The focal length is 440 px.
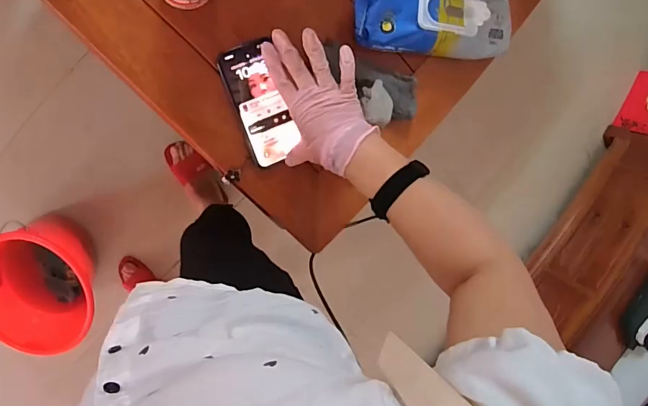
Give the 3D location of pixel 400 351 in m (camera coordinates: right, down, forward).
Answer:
(0.049, 0.090, 0.258)

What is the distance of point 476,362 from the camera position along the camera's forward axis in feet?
0.72

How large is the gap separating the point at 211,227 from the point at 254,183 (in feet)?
0.98

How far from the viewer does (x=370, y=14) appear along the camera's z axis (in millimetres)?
527

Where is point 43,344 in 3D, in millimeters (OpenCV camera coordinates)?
(-655, 356, 870)

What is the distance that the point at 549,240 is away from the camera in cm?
150.2

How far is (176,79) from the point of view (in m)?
0.52

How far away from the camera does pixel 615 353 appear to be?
131.3 centimetres

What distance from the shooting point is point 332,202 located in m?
0.63

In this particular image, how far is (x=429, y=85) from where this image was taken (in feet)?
2.08

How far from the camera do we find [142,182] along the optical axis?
3.723 ft

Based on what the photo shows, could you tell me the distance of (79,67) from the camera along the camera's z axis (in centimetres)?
97.9

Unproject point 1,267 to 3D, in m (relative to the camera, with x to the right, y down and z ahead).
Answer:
(-0.838, 0.188, 0.933)
